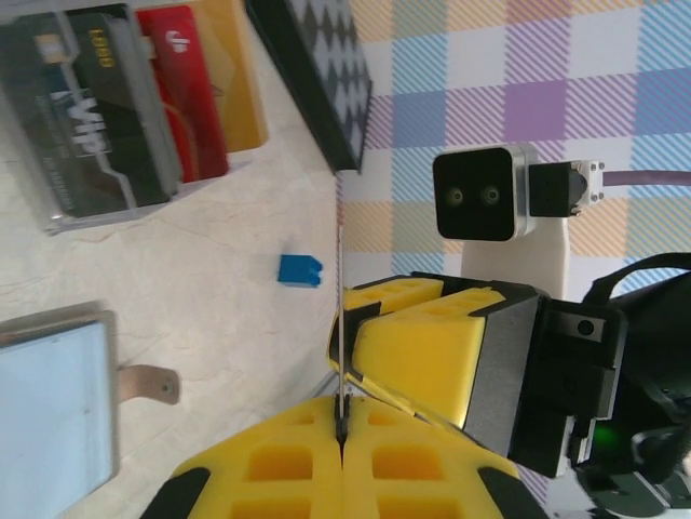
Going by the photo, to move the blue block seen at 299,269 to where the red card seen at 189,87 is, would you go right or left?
left

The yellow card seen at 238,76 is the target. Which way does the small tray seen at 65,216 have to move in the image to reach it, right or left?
right

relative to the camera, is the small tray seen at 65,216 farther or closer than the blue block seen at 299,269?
closer

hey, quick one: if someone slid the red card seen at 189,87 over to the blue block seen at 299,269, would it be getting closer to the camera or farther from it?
farther

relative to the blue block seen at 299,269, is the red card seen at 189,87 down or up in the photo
up

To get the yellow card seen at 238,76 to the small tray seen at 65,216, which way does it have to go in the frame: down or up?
down

